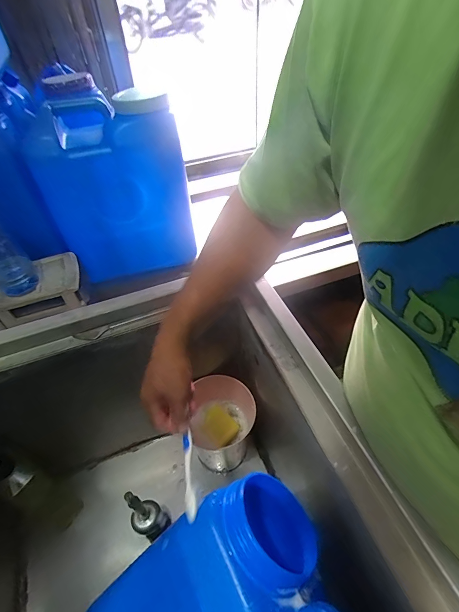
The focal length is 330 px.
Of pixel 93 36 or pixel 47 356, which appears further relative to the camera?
pixel 93 36

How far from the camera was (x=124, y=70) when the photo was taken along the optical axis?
4.139ft

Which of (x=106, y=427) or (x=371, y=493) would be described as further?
(x=106, y=427)

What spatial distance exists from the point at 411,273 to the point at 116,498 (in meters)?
0.75

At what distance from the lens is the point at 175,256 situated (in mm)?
950

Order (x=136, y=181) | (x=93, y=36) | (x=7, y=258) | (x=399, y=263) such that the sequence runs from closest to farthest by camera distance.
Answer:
(x=399, y=263) → (x=7, y=258) → (x=136, y=181) → (x=93, y=36)

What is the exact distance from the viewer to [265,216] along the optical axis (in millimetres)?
373

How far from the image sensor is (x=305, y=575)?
1.156ft

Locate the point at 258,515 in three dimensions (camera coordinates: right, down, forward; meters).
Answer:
(0.040, 0.290, 0.460)

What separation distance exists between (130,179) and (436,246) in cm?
70.8

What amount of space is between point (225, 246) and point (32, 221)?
57.6cm

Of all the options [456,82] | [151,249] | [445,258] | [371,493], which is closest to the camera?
[456,82]

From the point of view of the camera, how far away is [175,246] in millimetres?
931

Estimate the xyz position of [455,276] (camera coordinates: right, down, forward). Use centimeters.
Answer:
(13.2, -1.7, 19.3)

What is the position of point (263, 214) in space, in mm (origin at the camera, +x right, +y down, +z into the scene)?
(38, -103, 372)

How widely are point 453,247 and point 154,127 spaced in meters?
0.71

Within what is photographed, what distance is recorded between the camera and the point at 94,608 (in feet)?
1.45

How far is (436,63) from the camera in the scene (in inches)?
6.51

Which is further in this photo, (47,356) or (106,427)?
(106,427)

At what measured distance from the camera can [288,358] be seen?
0.47m

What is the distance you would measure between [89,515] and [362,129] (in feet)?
2.69

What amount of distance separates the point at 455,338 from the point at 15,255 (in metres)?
0.79

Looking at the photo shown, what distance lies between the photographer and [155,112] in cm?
71.1
